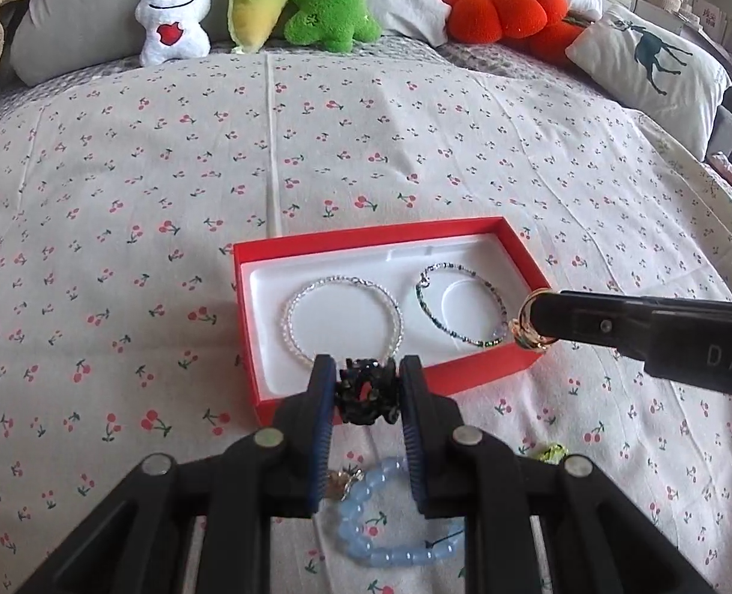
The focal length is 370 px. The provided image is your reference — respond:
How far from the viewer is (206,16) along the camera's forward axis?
0.419 meters

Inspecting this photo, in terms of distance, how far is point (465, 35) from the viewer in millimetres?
643

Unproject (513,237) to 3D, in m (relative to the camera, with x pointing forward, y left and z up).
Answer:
(0.232, -0.099, 0.039)

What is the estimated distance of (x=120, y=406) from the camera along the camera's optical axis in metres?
0.172

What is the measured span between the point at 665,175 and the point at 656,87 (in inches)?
12.03

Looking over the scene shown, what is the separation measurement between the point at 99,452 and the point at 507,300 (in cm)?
26.4

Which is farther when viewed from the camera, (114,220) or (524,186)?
(524,186)

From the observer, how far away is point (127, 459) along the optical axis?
156 mm

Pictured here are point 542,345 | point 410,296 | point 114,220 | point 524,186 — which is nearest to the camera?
point 542,345

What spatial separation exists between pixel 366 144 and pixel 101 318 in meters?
0.281

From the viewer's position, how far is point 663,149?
44.1 cm

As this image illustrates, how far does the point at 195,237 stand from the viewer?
24.9 cm

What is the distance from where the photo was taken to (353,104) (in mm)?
358

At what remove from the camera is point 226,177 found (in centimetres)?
29.4

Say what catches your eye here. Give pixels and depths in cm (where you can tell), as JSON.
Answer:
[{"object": "light blue bead bracelet", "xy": [381, 522]}, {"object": "deer pillow", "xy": [651, 60]}, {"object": "dark green bead bracelet", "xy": [462, 312]}, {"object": "orange pumpkin cushion", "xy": [507, 9], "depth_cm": 56.5}, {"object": "gold ring", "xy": [528, 327]}, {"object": "clear bead bracelet", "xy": [342, 321]}]

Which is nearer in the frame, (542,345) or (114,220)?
(542,345)

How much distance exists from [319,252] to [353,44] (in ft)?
1.785

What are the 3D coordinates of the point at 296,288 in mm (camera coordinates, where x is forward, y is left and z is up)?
(203, 38, 5)
